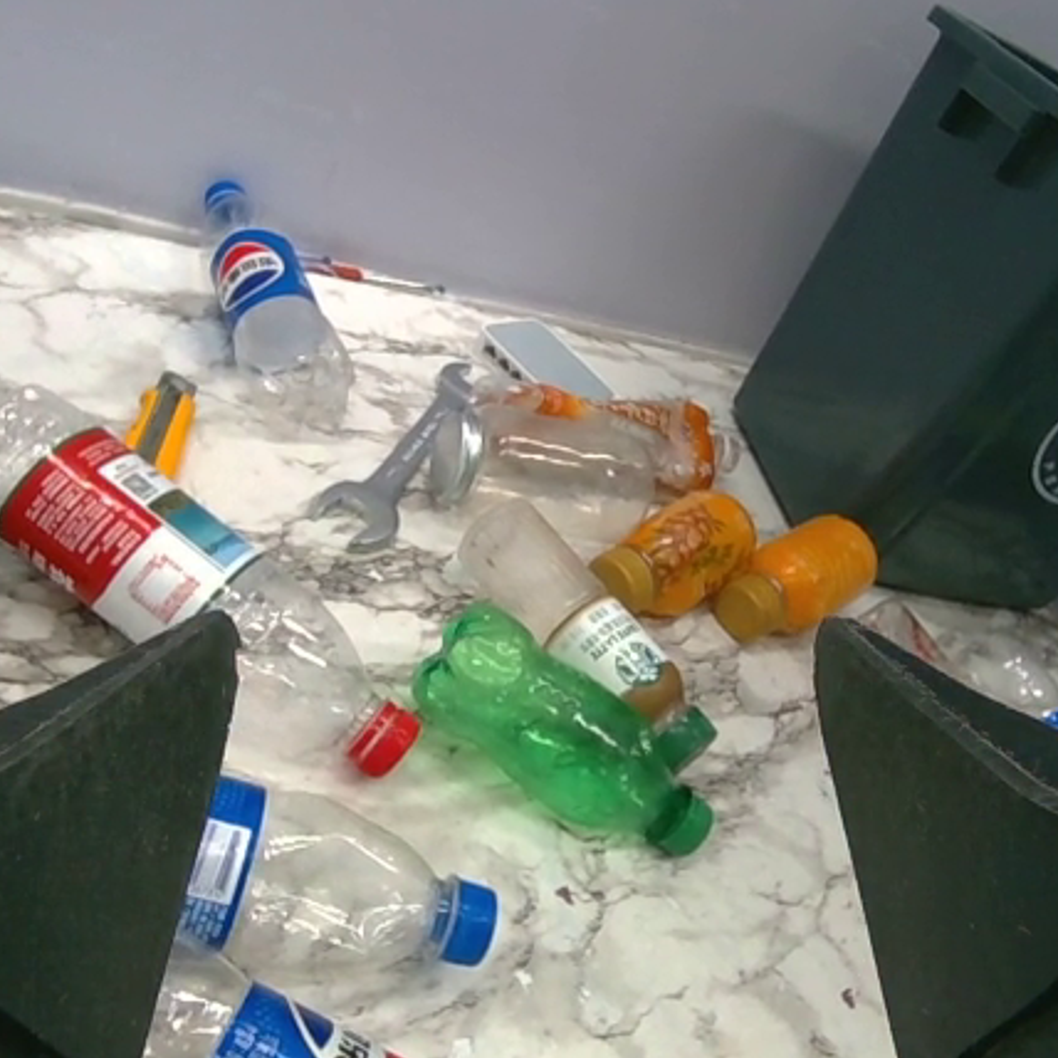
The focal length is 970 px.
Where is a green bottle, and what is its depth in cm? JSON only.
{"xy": [557, 732], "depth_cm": 44.2}
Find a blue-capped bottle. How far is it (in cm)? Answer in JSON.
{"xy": [283, 337], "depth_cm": 56.3}
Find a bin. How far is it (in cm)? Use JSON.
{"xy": [1041, 330], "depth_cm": 57.5}
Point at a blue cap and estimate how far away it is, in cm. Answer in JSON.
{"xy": [470, 910], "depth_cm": 36.5}
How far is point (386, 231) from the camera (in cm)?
76.0
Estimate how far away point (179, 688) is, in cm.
12.7
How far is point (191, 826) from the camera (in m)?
0.131
